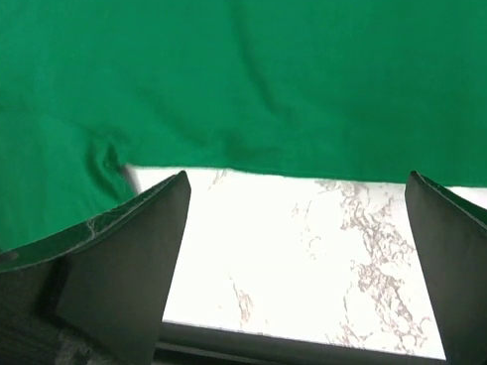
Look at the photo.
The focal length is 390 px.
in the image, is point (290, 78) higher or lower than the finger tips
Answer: higher
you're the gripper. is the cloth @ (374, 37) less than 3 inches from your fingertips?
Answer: no
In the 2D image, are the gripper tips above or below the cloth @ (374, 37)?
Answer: below
